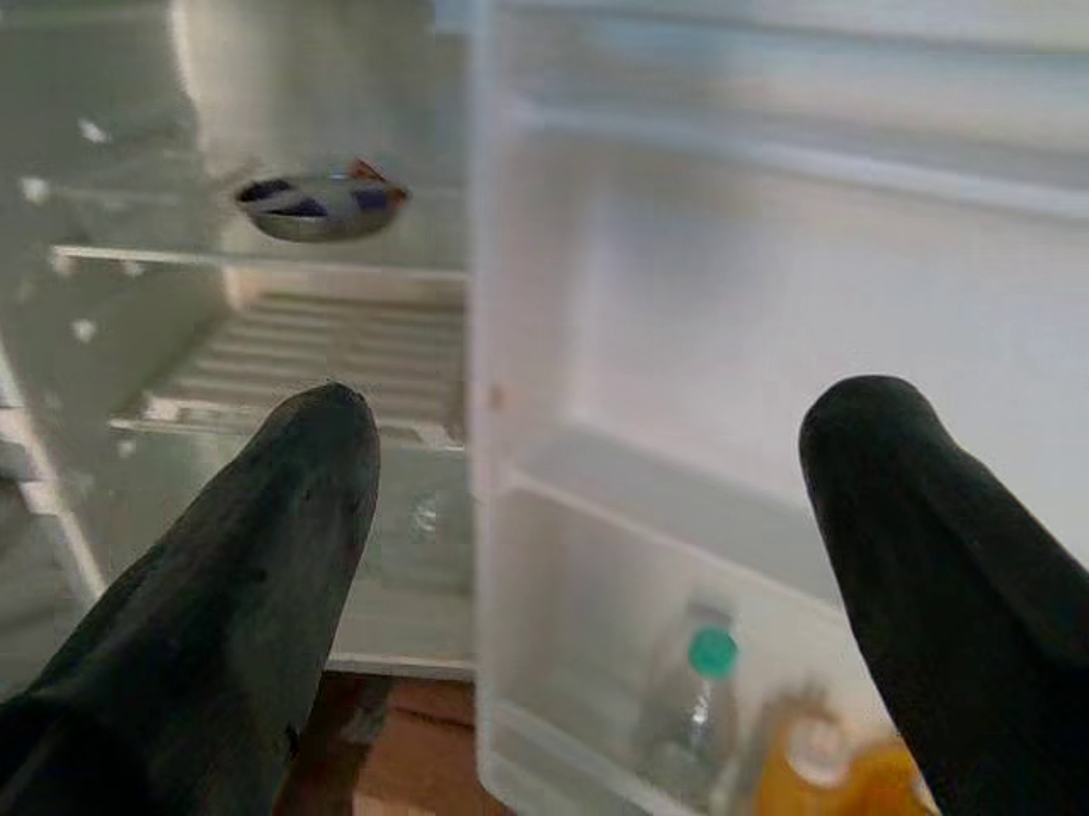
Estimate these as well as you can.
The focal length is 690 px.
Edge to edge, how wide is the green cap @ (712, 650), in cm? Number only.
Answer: 2.9
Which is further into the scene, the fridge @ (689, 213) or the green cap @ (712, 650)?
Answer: green cap
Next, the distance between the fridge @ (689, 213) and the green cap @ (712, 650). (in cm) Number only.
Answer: 26.7
